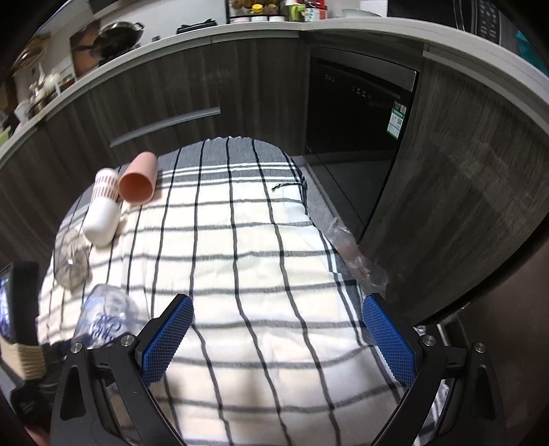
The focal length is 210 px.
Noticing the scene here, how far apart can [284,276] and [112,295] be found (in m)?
0.209

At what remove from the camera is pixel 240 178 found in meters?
0.382

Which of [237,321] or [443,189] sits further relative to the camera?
[443,189]

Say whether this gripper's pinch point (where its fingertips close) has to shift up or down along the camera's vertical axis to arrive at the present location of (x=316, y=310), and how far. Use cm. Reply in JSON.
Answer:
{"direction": "down", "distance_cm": 4.9}

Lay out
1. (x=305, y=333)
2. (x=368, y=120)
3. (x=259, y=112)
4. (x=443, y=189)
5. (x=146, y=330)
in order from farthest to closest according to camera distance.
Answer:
(x=259, y=112), (x=368, y=120), (x=443, y=189), (x=305, y=333), (x=146, y=330)

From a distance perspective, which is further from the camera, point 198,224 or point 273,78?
point 273,78

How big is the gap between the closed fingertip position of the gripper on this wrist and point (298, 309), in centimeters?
11.6

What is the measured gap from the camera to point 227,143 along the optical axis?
1.537ft

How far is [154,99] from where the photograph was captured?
2.217 ft

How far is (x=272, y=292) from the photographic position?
9.72 inches

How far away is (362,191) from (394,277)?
0.293 meters

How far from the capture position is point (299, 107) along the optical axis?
89.1cm

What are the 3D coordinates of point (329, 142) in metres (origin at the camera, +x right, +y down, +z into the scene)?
(0.212, -0.380, 0.783)

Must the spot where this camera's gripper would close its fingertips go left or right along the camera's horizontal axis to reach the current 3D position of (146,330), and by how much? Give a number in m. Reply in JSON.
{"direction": "left", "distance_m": 0.058}

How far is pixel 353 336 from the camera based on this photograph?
209mm

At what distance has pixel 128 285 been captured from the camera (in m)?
0.248

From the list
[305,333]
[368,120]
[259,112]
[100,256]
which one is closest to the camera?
[305,333]

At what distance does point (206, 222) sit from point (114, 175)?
25.8 cm

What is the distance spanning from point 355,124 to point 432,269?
0.470 m

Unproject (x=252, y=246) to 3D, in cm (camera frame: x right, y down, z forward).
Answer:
(-3.5, 1.4, 28.9)

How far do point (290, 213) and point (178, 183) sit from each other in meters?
0.238

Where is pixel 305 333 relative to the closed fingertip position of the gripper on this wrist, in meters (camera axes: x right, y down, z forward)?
(0.030, 0.071, 0.085)

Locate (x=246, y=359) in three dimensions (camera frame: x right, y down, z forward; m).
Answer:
(-0.033, 0.132, 0.197)

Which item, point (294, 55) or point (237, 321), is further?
point (294, 55)

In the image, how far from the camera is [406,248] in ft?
1.545

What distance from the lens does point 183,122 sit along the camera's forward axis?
0.815 meters

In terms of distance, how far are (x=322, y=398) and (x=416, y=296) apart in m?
0.422
